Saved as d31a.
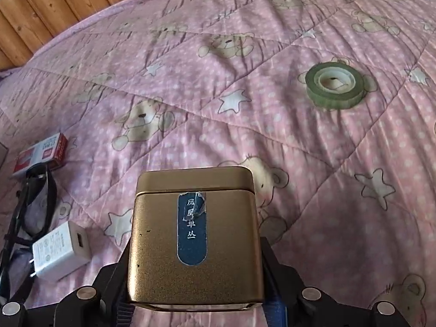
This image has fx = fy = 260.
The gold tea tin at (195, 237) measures 4.4 cm across.
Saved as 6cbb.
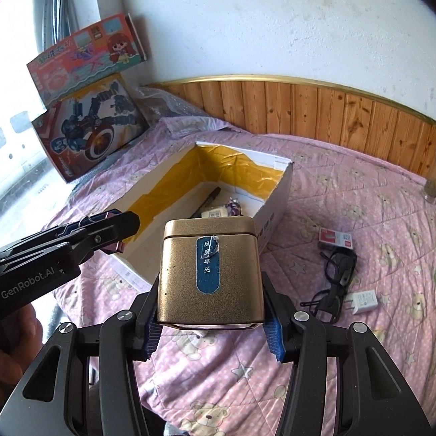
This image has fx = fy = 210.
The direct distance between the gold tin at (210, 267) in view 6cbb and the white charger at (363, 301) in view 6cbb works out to 29.1 cm.
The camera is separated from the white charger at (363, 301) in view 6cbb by 23.3 cm.
